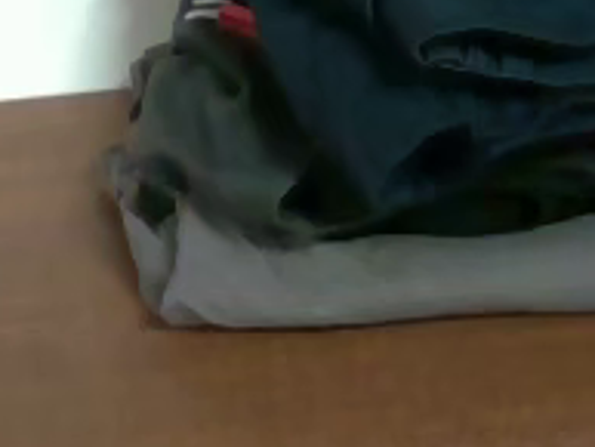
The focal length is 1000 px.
Please tell me the depth of the point at (140, 374) as seen from the camera. Use a full sentence. From where the picture was taken, the point at (140, 374) is about 38.8 cm away.
For this image, determine the depth of the point at (528, 334). Use a full sentence. The point at (528, 334) appears at a camera distance of 41.4 cm.
Checking: how far is the point at (26, 297) from my camera right now? Use a full sentence. Seen from the camera, the point at (26, 297) lies at a depth of 43.3 cm.
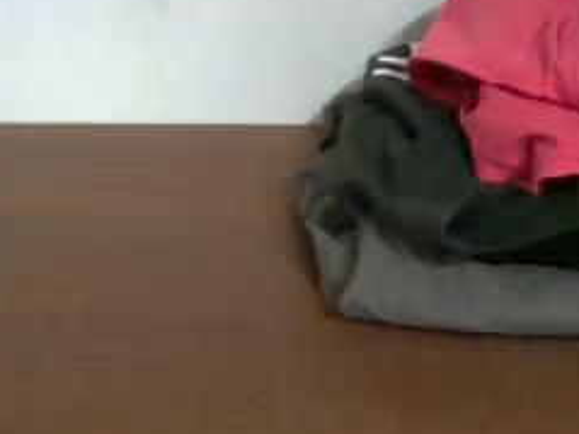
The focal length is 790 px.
Please tell me the depth of the point at (202, 185) as seen from the camera. Use a full sentence. From where the picture was taken, the point at (202, 185) is about 54.5 cm away.
For this image, determine the depth of the point at (90, 192). Use a full sentence. The point at (90, 192) appears at a camera distance of 53.0 cm.
Checking: how far is the point at (18, 350) from my camera right now? Use a full sentence. Seen from the camera, the point at (18, 350) lies at a depth of 38.5 cm.
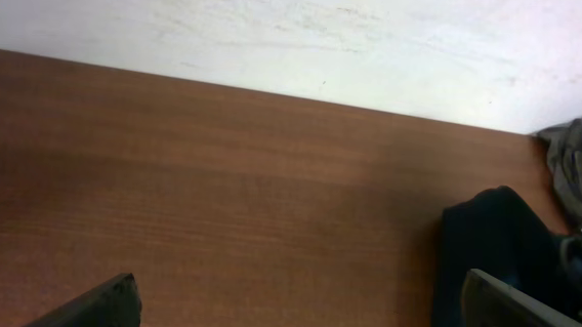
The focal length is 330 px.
Please tell me the depth of the point at (357, 177) as seen from the camera. Use a full sentence. From where the picture was taken, the point at (357, 177) is about 44.6 cm away.
For this image, determine the depth of the point at (277, 262). Use a full sentence. The point at (277, 262) appears at a camera distance of 35.8 cm.
Checking: how far is the point at (393, 30) from my camera right now? Use a full sentence. Seen from the camera, the point at (393, 30) lies at a depth of 42.1 cm.
